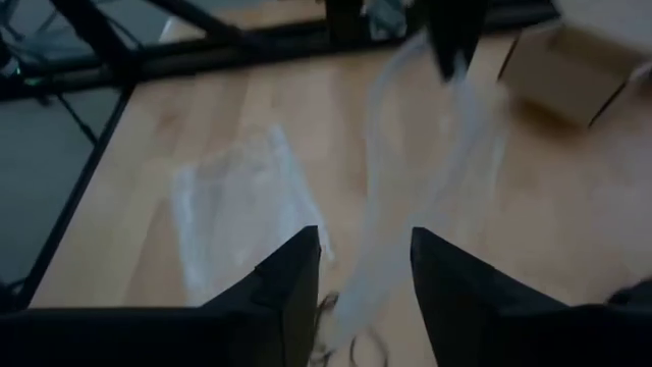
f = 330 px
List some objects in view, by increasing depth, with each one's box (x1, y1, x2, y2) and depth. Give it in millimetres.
cardboard box: [499, 22, 652, 126], 300 mm
black object: [0, 282, 15, 313], 358 mm
black object: [0, 34, 12, 69], 558 mm

